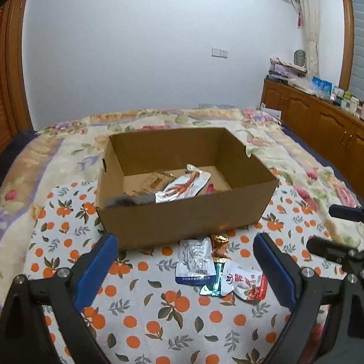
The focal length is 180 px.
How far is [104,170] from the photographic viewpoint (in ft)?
1.036

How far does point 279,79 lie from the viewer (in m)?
1.485

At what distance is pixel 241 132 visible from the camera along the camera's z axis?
33.04 inches

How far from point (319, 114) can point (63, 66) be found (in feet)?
7.576

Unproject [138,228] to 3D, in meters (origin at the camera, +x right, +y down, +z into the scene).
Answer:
(-0.067, 0.072, 0.267)

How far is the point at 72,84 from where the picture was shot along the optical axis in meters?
1.288

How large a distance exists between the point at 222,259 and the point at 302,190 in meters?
0.400

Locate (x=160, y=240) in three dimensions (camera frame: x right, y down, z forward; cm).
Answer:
(-3.8, 10.4, 30.7)

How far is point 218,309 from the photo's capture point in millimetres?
228

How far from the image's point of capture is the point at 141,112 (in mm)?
921

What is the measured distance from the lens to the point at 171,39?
4.179 feet

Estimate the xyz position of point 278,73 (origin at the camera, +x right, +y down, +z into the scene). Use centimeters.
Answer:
(103.0, -118.3, 147.8)

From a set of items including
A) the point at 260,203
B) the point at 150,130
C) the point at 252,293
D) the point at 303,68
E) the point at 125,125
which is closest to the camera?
the point at 252,293

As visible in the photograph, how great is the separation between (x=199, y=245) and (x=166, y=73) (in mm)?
1665

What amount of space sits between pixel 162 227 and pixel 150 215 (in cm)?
4.0

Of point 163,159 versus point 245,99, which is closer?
point 163,159

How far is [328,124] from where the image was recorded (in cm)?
102.0

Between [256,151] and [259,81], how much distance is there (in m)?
1.550

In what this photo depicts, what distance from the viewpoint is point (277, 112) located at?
5.238ft

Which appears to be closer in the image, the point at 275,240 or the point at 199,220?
the point at 199,220

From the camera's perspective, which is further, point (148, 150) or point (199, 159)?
point (199, 159)

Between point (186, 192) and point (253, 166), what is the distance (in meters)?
0.163

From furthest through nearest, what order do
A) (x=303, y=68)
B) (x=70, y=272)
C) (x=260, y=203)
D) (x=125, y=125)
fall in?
1. (x=303, y=68)
2. (x=125, y=125)
3. (x=260, y=203)
4. (x=70, y=272)
